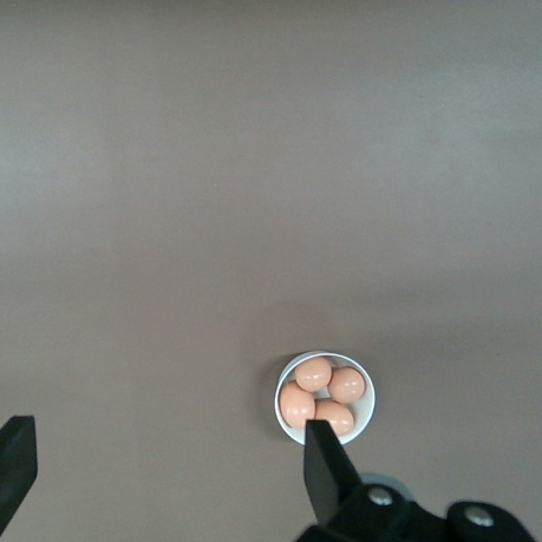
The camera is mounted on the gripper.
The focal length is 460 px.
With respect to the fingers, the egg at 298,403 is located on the right.
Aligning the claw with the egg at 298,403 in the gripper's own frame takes 12.5 cm right and 14.9 cm down.
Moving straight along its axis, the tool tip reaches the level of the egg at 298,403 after 36.0 cm.
